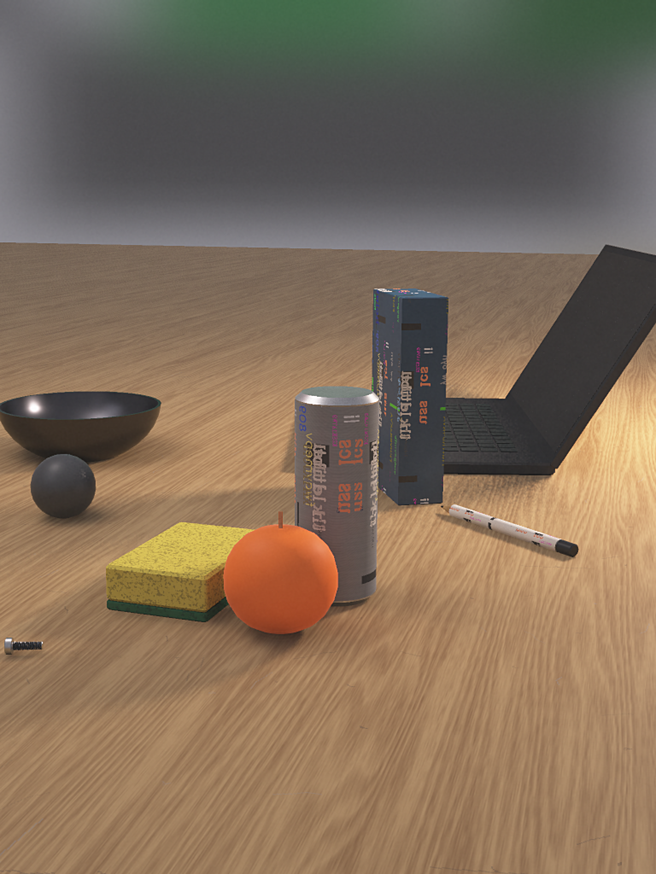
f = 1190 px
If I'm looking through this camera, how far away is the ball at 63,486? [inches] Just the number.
36.2
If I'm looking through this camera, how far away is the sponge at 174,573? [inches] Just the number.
28.4
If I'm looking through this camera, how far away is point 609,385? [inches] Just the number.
42.6
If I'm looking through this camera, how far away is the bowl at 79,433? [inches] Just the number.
43.0
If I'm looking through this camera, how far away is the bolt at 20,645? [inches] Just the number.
26.2
